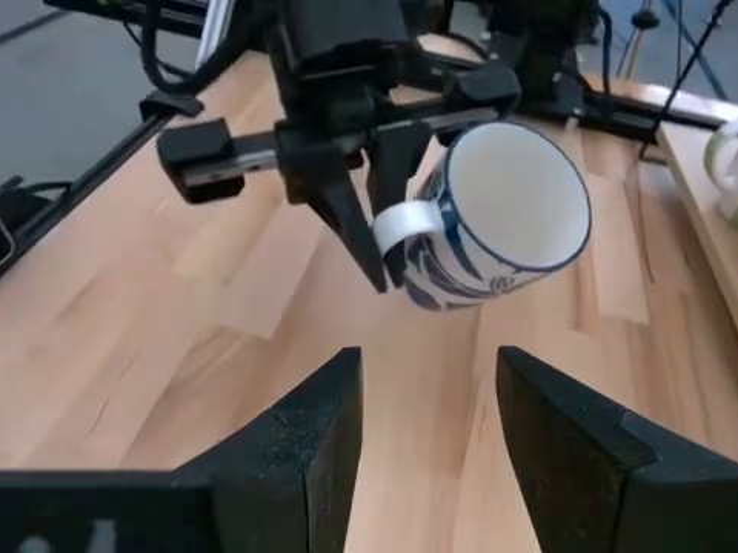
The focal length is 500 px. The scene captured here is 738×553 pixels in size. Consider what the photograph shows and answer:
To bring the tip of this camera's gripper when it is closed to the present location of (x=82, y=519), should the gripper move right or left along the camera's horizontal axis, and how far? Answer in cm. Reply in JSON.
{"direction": "left", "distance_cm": 3.5}

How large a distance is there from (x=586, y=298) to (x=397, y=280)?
224mm

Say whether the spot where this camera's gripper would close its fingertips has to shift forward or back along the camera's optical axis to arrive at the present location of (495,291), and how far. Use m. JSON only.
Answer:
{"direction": "forward", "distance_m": 0.136}

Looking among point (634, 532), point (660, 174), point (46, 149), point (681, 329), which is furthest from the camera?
point (46, 149)

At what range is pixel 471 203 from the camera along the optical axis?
237mm

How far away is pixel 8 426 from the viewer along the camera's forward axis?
0.28 meters

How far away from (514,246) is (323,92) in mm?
117

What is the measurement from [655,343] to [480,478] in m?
0.19

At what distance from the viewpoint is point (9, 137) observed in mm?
1775

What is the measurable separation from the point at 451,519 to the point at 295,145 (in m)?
0.21

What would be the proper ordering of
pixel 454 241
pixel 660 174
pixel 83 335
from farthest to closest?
pixel 660 174, pixel 83 335, pixel 454 241

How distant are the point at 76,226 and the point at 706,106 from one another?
0.74 meters

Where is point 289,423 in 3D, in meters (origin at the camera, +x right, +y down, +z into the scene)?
(-0.011, 0.020, 0.070)

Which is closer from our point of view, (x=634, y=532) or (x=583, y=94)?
(x=634, y=532)

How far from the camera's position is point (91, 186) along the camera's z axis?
42.7cm

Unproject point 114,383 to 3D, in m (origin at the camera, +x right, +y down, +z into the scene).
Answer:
(-0.154, 0.065, 0.307)

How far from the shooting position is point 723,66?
3.06 metres

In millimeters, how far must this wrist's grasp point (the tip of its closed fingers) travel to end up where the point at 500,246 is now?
137

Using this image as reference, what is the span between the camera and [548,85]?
584 mm

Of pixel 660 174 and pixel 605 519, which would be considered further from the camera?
pixel 660 174

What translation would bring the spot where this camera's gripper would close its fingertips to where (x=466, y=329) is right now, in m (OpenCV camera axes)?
(0.058, 0.020, 0.257)

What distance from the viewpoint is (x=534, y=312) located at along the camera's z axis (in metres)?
0.39

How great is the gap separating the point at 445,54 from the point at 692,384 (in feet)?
1.74

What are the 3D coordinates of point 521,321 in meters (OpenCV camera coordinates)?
(0.117, 0.035, 0.376)

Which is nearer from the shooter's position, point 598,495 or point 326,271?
point 598,495

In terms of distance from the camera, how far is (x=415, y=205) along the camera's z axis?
23.7cm

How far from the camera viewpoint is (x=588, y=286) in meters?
0.41
